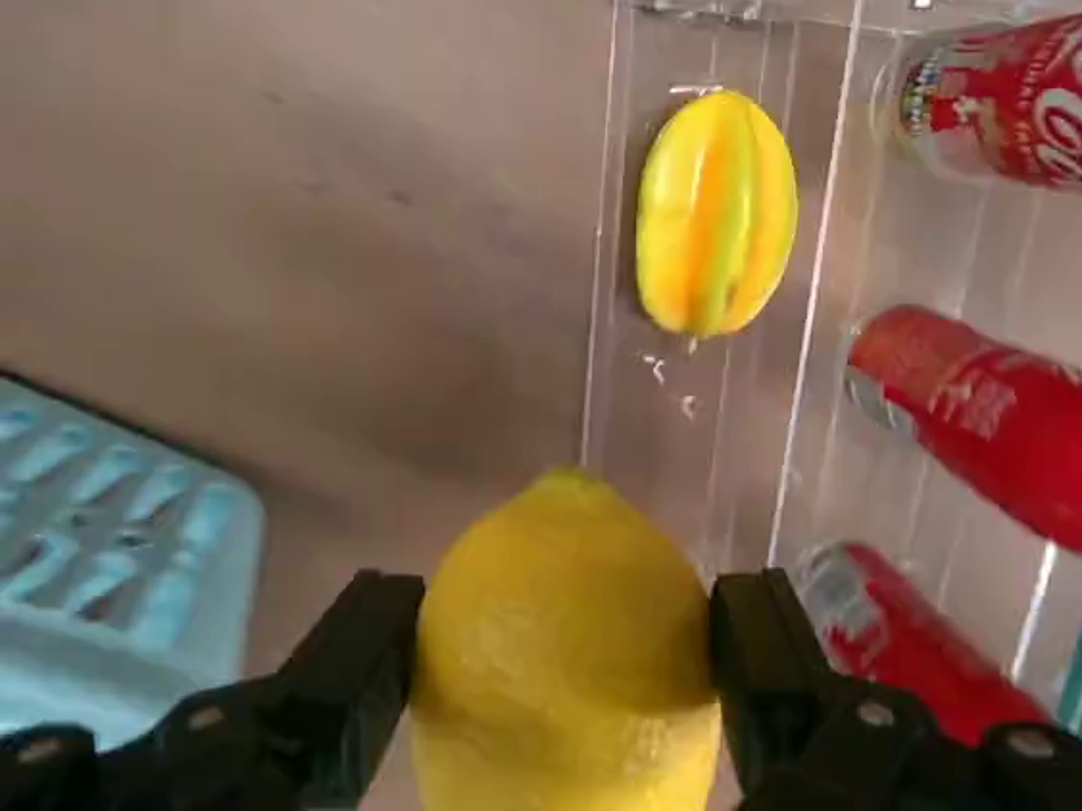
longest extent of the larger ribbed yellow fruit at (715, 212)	10 centimetres
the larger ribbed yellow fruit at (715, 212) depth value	30 centimetres
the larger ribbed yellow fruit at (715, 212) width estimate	7 centimetres
